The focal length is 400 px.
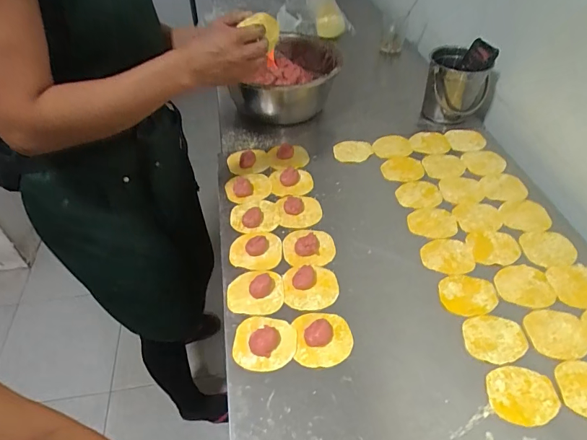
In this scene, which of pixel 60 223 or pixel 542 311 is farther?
pixel 60 223

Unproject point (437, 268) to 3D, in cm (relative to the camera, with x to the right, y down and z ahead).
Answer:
(22.7, 7.7, 63.6)

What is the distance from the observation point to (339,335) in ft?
1.822

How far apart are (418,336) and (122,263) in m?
0.548

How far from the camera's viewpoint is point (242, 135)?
896mm

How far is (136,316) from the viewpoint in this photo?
0.838m

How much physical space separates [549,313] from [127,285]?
727 millimetres

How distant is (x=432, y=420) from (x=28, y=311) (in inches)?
67.28

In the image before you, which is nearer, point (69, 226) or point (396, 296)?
point (396, 296)

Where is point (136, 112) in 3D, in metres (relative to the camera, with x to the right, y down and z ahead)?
(-0.207, -0.141, 0.533)

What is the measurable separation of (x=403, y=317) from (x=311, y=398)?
0.177m

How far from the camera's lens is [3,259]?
159.1 centimetres

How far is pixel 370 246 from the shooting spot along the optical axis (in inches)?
26.30

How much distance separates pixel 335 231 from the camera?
2.283ft

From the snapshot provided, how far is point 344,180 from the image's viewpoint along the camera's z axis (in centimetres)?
78.2

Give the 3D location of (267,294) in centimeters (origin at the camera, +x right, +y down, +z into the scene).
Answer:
(-3.8, 11.1, 59.9)

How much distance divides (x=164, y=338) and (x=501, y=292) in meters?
0.681

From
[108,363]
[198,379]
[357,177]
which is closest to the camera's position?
[357,177]

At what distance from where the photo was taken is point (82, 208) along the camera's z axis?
0.680m

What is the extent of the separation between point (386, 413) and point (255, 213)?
0.376 metres

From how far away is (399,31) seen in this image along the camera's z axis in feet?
3.567

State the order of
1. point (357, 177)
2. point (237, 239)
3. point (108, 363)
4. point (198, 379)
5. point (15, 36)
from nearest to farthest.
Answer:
point (15, 36) < point (237, 239) < point (357, 177) < point (198, 379) < point (108, 363)

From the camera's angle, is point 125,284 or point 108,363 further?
point 108,363
